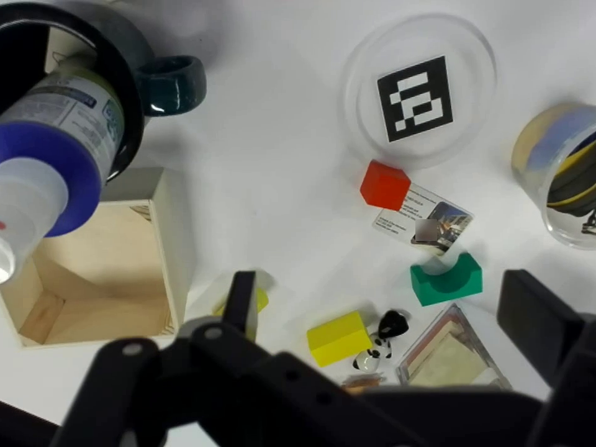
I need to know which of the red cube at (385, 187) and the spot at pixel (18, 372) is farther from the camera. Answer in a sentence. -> In terms of distance to the camera, between the red cube at (385, 187) and the spot at pixel (18, 372) the larger belongs to the spot at pixel (18, 372).
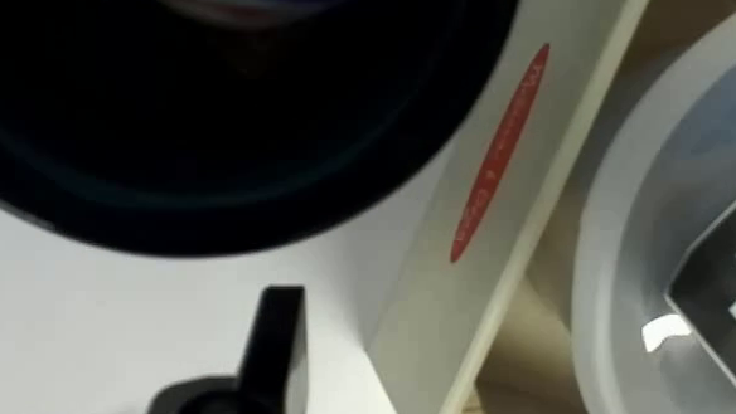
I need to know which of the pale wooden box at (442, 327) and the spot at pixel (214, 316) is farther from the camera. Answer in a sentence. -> In terms of distance to the camera, between the pale wooden box at (442, 327) and the spot at pixel (214, 316) the larger belongs to the spot at pixel (214, 316).
